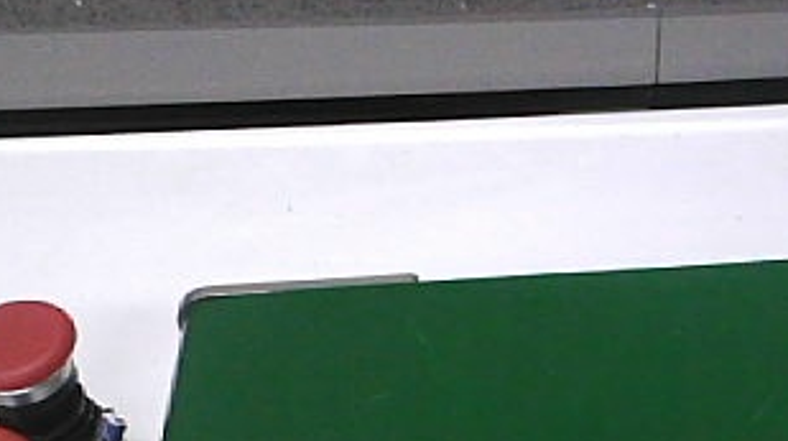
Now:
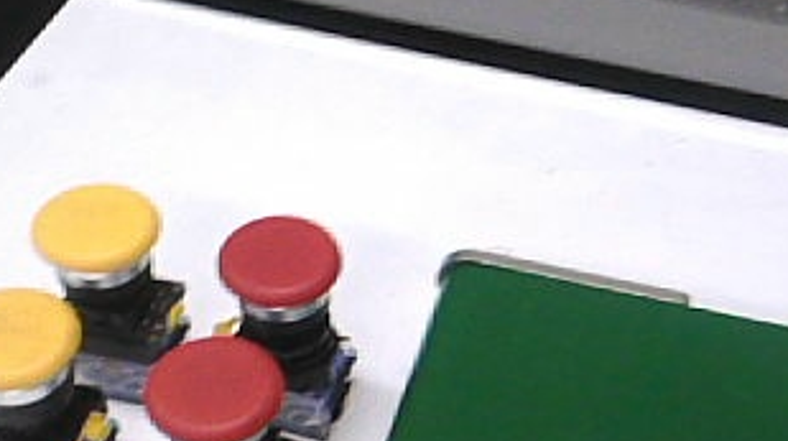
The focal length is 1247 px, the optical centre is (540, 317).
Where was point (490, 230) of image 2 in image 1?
[233, 272]
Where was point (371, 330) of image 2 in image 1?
[139, 400]
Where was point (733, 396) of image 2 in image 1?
[476, 353]
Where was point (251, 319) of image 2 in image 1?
[0, 411]
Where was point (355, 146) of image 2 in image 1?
[92, 232]
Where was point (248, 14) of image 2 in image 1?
out of view
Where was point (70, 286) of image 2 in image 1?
out of view
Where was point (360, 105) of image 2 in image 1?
[89, 193]
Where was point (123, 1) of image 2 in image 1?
out of view
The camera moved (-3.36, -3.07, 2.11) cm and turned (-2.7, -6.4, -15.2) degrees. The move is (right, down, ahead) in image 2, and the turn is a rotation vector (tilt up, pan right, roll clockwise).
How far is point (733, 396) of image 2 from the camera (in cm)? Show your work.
Match in image 1: (476, 353)
Lens distortion: small
Without the rotation = (476, 353) rotated by (2.7, 6.4, 15.2) degrees = (614, 295)
Shift in x = 614 - 733 = -119 px
Pixels from centre = 614 - 540 = 74 px
Depth = (focal length * move right - pixels from centre * move ahead) / shift = (1247 * (-3.36) - 74 * 2.11) / (-119) = (-4189.92 - 156.14) / (-119) = -4346.06 / (-119) = 36.5 cm
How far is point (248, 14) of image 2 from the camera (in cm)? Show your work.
Match in image 1: out of view, so can't triangulate
Depth: about 60.1 cm
